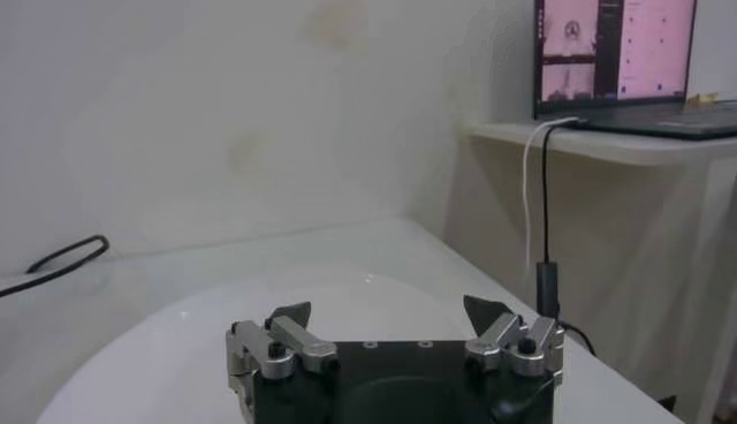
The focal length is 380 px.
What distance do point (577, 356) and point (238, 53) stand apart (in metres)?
0.576

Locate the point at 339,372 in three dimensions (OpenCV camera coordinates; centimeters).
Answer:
(-1.2, 5.9, 14.5)

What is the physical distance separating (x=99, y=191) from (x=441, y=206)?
0.568 meters

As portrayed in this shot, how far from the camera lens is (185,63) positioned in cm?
54.7

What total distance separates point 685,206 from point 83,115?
1.178m

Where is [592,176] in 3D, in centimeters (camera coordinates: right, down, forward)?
(44.8, -8.5, 76.4)

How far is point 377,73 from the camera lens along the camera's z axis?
635 millimetres

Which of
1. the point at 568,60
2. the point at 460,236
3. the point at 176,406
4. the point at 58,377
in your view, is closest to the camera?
the point at 176,406

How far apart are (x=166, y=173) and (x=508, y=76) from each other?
2.029 feet

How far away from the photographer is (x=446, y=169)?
2.367 ft

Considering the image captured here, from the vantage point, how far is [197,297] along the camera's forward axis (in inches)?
15.71

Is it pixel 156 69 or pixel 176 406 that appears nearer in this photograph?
pixel 176 406

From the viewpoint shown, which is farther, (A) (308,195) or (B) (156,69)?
(A) (308,195)

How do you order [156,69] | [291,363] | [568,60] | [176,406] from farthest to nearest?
[568,60] > [156,69] > [176,406] > [291,363]

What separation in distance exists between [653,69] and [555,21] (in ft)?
0.787

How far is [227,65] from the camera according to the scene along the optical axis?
0.564m

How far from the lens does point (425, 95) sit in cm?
67.1

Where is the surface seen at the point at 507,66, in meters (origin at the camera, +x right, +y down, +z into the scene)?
(0.253, -0.285, 0.705)

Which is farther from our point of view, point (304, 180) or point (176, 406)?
point (304, 180)

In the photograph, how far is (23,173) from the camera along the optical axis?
0.521 metres

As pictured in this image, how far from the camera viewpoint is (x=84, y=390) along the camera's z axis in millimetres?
282

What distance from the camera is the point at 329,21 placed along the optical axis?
591mm

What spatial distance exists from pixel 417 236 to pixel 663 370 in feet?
2.903
